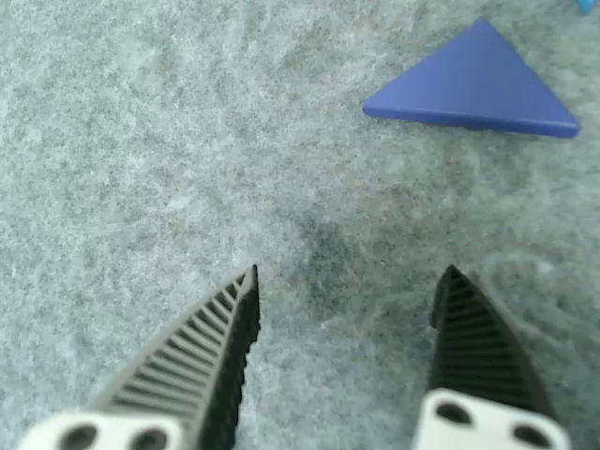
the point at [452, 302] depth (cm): 11.1
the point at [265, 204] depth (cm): 15.1
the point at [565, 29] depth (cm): 12.8
